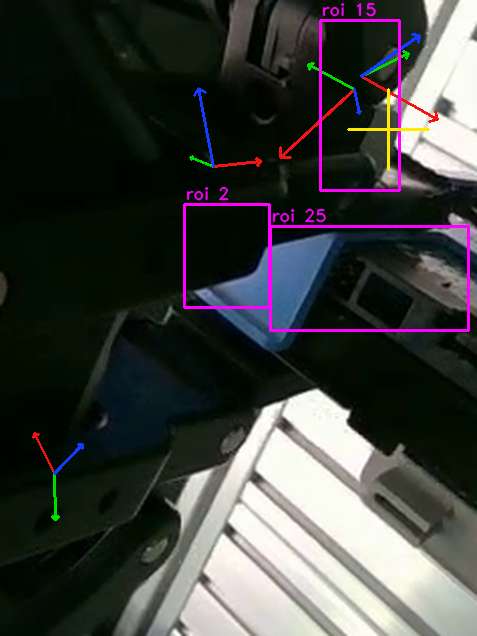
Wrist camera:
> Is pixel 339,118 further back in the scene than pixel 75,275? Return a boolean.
True
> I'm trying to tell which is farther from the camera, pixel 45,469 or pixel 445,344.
Pixel 445,344.
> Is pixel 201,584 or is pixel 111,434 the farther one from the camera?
Pixel 201,584.
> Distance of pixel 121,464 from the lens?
Approximately 9.9 cm.
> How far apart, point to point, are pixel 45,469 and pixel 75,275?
Approximately 2.5 cm.
